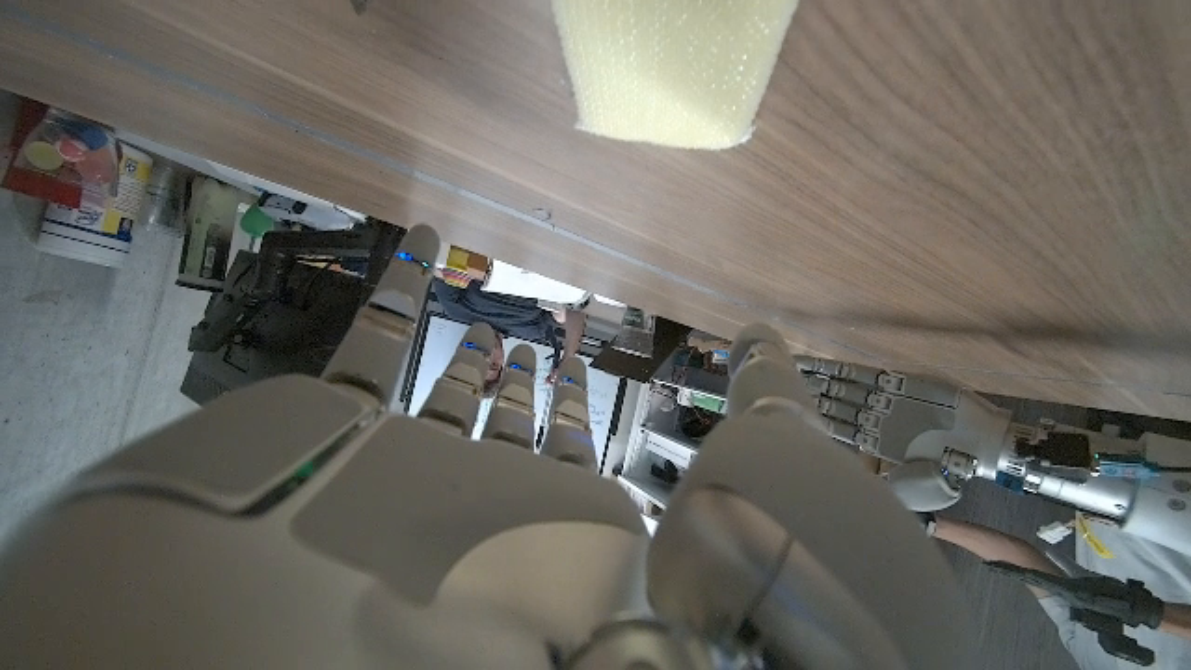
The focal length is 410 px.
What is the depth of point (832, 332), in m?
0.555
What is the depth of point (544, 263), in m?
0.568
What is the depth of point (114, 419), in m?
1.141
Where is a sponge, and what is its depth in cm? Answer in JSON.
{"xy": [670, 73], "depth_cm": 14.3}
